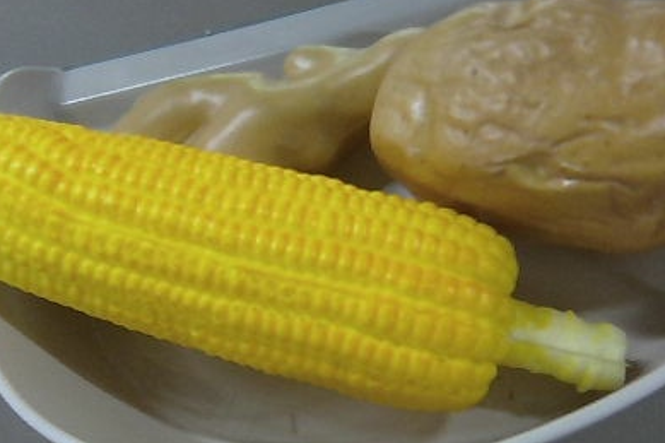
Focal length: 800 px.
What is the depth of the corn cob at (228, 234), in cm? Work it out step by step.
Actual size: about 4.4 cm
Opposite edges: (200, 348), (247, 161)
Apparent size = sqrt((247 - 200)^2 + (348 - 161)^2) = 193 px
Depth = focal length * actual size / apparent size = 800 * 4.4 / 193 = 18.2 cm
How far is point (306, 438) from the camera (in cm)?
21.3
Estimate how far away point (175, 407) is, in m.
0.221
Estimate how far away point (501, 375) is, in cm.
20.2
